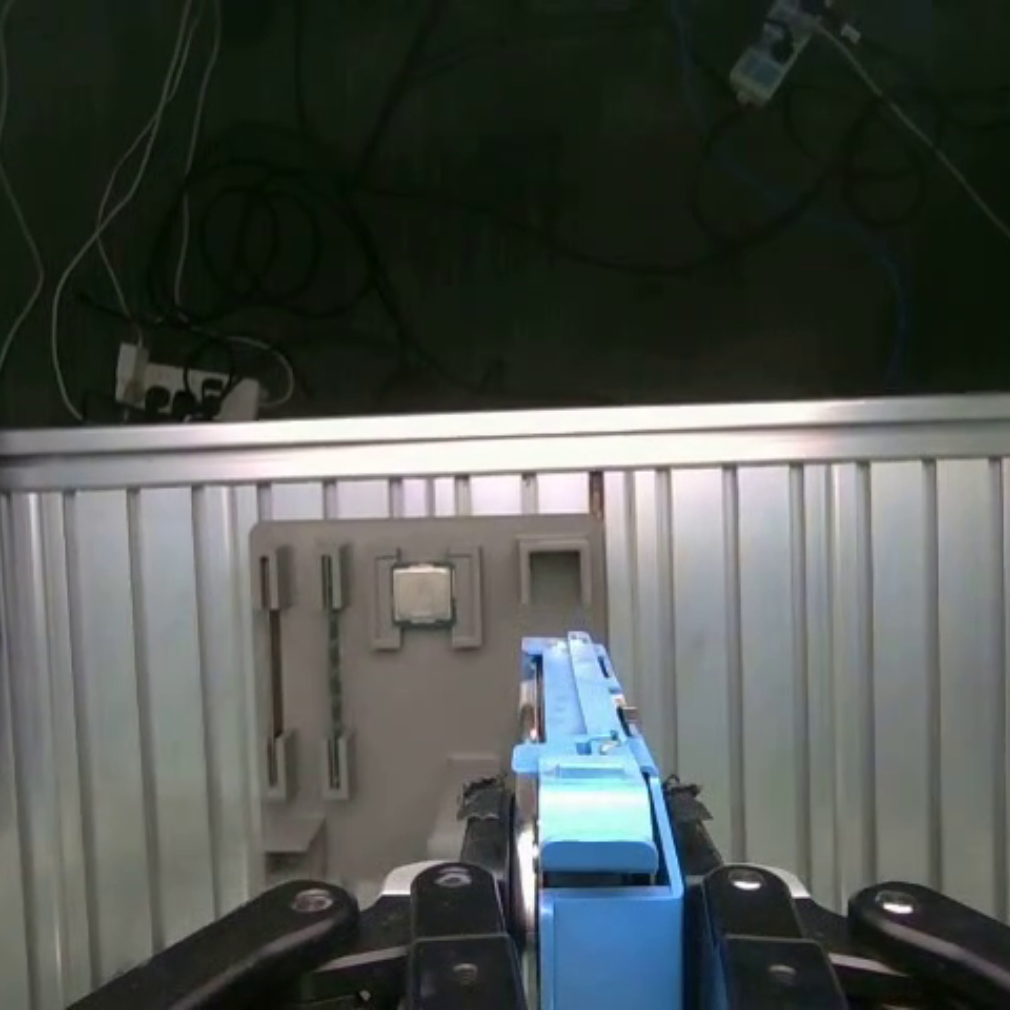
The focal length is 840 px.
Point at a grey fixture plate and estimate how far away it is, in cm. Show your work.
Pixel: (466, 739)
Edge pixels: (427, 519), (434, 837)
Size in the image = √((434 − 427)² + (837 − 519)²) = 318 px
True size ≈ 19.0 cm
Depth = focal length × true size ÷ size in the image = 840 × 19.0 ÷ 318 = 50.2 cm
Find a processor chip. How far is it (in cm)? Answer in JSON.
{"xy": [417, 594], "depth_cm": 47.9}
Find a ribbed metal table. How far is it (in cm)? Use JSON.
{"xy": [907, 674], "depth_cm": 49.8}
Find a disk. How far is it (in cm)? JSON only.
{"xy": [581, 832], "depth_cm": 12.0}
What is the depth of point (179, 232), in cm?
131.9
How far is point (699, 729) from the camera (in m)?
0.501
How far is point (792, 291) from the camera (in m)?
1.310
